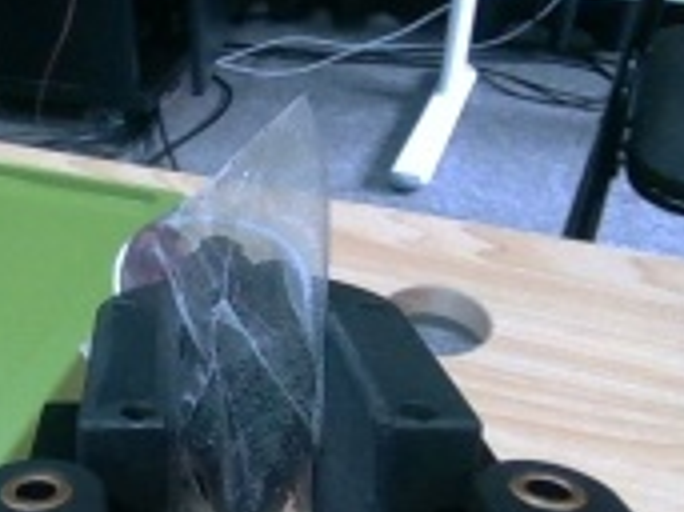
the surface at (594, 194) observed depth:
99.8 cm
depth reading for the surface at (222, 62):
208.0 cm
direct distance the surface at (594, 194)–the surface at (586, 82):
110.5 cm
